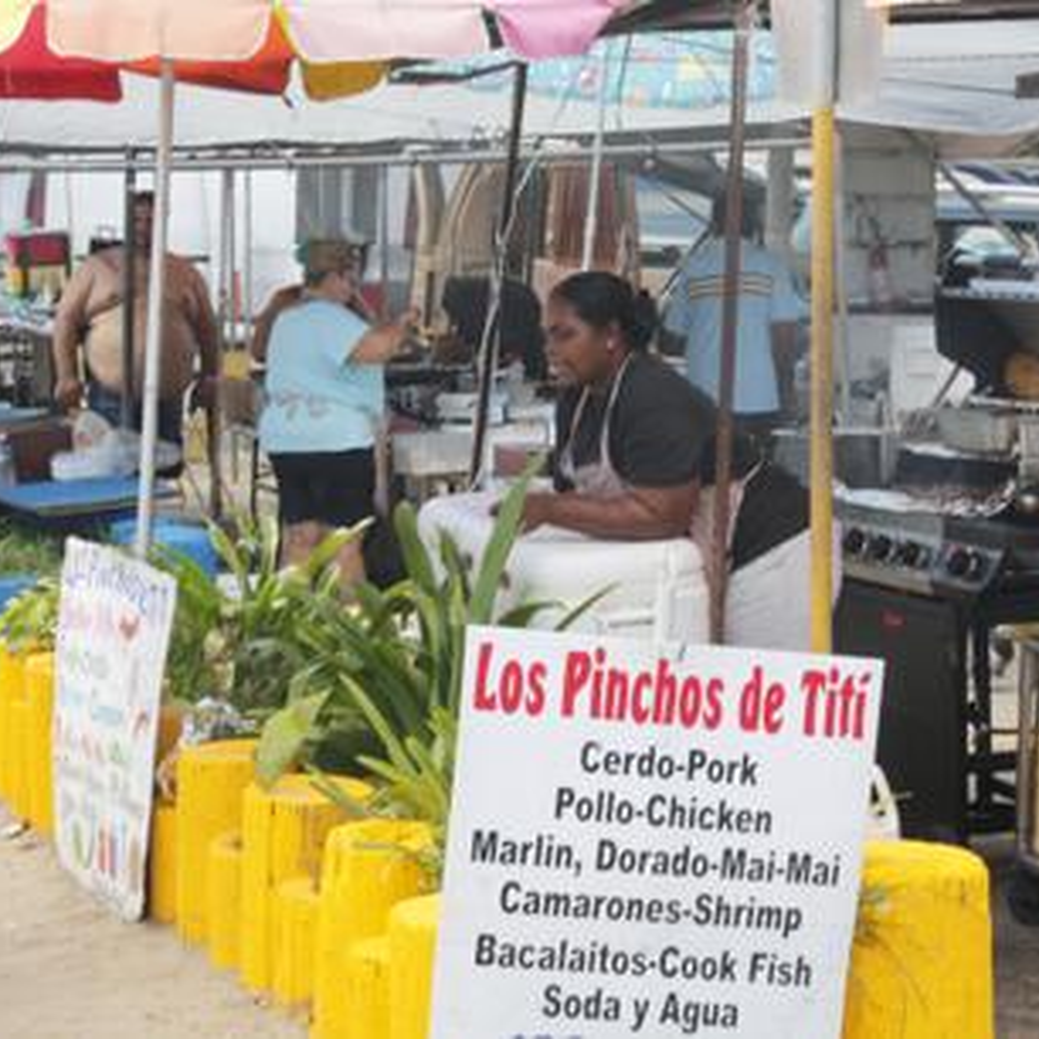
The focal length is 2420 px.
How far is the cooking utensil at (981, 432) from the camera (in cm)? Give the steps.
Edges: (936, 425), (1016, 429)
True size ≈ 23.7 cm
Apparent size = sqrt((1016 - 936)^2 + (429 - 425)^2) = 80 px
Depth = focal length * true size / apparent size = 2420 * 23.7 / 80 = 716.9 cm
